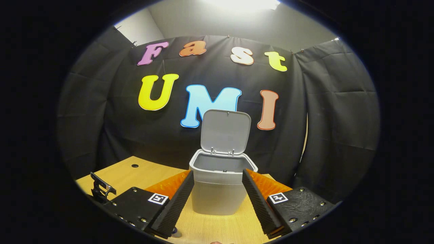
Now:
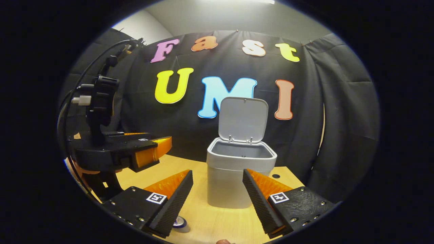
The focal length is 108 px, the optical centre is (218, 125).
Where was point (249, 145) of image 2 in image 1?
[230, 157]
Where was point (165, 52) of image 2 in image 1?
[153, 55]
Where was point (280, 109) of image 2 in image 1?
[263, 120]
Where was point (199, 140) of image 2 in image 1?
[182, 148]
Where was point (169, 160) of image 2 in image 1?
[152, 167]
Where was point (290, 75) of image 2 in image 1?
[276, 84]
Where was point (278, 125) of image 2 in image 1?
[261, 135]
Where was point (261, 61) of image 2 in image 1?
[248, 70]
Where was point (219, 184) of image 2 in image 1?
[203, 196]
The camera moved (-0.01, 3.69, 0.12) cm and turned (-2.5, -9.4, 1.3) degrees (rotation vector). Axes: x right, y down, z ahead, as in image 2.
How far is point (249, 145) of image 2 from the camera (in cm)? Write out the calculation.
Same point in image 1: (230, 157)
Lens distortion: too large to triangulate
Estimated depth ≈ 42.9 cm
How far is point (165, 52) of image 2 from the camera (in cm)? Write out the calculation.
Same point in image 1: (153, 55)
Lens distortion: too large to triangulate
Estimated depth ≈ 65.8 cm
